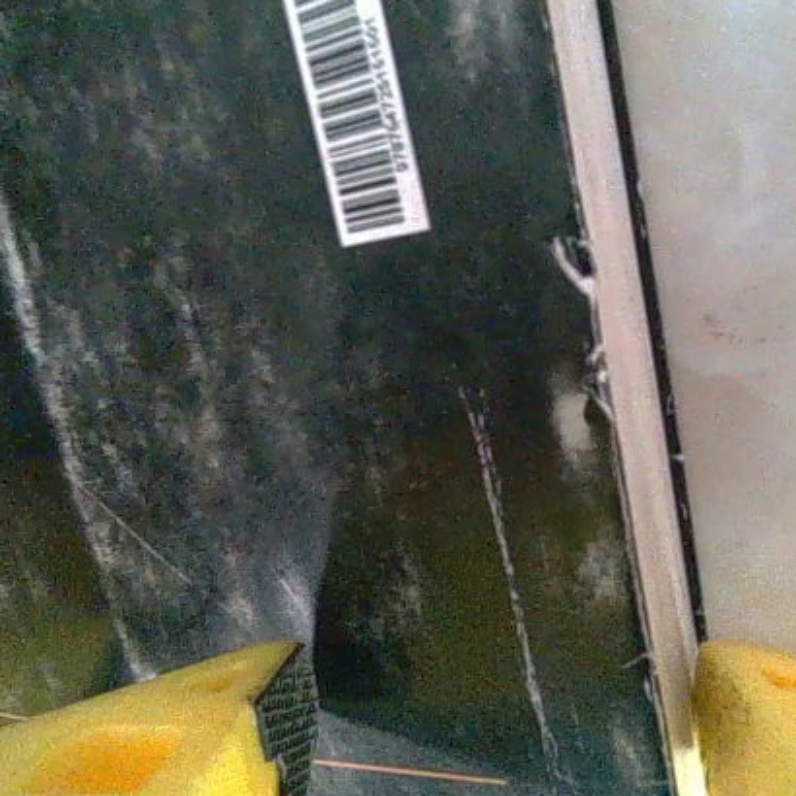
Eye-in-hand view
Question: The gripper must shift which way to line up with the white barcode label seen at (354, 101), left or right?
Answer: Left

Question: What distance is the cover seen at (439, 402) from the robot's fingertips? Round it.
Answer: Approx. 3 centimetres

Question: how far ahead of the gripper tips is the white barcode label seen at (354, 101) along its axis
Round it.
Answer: Approx. 2 centimetres

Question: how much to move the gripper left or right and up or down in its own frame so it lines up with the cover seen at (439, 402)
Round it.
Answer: 1 centimetre left, 3 centimetres up

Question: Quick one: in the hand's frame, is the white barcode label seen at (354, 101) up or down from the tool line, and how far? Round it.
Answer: 6 centimetres up

